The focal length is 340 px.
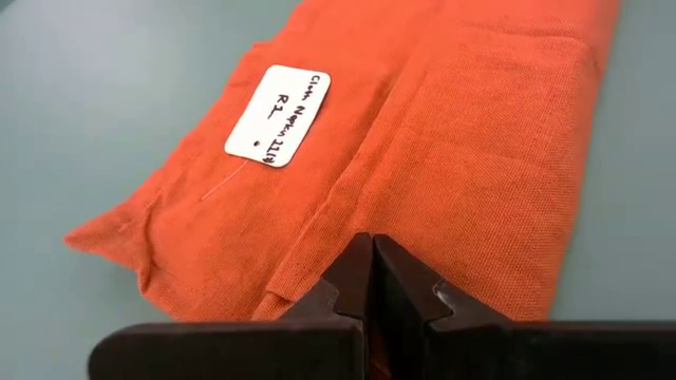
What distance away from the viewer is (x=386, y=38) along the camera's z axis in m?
0.151

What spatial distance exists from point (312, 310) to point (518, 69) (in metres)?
0.118

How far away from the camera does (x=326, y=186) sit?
0.414ft

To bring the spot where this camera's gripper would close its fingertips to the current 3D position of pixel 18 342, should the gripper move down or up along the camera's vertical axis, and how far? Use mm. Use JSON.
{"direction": "down", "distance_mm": 36}

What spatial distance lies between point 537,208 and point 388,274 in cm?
5.6

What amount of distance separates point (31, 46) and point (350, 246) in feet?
0.888

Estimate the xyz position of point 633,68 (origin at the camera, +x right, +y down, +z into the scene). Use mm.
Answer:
(109, -46, 126)

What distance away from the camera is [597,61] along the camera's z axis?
0.125 meters

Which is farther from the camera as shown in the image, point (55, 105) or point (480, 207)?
point (55, 105)

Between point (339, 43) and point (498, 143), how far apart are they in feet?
0.278

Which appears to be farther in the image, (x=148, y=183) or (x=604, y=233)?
(x=148, y=183)

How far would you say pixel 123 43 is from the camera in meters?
0.205

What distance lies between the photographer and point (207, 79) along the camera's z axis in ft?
0.571

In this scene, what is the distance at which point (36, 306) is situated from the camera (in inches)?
5.14

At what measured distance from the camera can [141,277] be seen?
12.3 centimetres

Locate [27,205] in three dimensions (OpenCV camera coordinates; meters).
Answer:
(-0.146, 0.006, 0.157)

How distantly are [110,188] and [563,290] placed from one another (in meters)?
0.179

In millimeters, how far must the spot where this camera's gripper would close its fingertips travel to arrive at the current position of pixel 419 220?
19

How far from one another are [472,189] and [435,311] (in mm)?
61

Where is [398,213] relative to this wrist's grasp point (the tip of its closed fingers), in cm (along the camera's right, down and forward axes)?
(0.9, -1.2, 0.5)

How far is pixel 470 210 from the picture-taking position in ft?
0.358

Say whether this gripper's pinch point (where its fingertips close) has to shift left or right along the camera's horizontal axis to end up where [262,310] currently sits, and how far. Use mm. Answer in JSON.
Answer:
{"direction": "left", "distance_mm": 36}

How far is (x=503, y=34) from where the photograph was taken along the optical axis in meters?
0.135

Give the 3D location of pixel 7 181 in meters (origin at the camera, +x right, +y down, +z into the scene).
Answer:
(-0.165, -0.006, 0.168)
